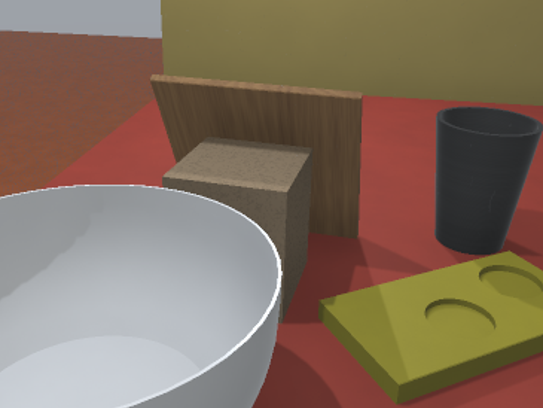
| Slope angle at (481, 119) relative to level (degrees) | 83° |
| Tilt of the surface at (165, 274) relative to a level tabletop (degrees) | 66° |
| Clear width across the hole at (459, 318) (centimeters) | 3.7 cm |
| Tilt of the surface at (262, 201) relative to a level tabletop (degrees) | 90° |
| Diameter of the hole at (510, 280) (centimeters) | 3.7 cm |
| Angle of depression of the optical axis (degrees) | 25° |
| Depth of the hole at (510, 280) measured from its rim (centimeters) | 0.4 cm |
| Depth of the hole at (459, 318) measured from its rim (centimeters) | 0.4 cm |
